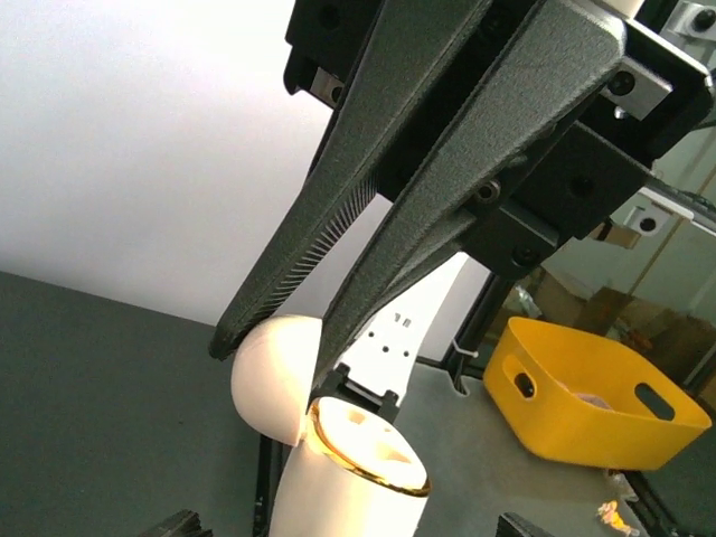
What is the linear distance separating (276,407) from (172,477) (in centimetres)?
42.8

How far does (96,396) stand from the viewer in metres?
0.487

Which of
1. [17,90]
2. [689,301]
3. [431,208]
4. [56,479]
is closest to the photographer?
[431,208]

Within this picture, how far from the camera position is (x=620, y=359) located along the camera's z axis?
868 millimetres

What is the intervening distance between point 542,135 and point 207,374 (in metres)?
0.551

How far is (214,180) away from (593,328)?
315.1 cm

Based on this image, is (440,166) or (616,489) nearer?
(440,166)

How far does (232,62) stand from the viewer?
0.559 m

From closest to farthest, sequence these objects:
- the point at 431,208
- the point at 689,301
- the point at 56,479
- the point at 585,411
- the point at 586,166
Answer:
1. the point at 431,208
2. the point at 586,166
3. the point at 56,479
4. the point at 585,411
5. the point at 689,301

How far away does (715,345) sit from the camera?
3308 millimetres

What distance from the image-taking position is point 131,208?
611mm

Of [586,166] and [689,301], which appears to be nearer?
[586,166]

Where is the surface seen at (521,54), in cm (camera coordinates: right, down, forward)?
(3.0, -4.0, 9.1)

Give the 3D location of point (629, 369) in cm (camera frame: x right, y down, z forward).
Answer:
(47.8, 17.8, 86.0)

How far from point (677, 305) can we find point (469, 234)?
3.659 metres

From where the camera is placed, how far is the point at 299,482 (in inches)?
3.25

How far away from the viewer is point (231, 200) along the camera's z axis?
0.625m

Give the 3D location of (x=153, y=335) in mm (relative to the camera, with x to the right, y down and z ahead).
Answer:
(-257, 83, 604)

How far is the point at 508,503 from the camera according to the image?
57.6 cm

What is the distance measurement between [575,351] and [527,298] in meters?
2.483

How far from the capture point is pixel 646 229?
0.784m

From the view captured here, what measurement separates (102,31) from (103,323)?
336 millimetres

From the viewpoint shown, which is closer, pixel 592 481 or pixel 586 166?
pixel 586 166
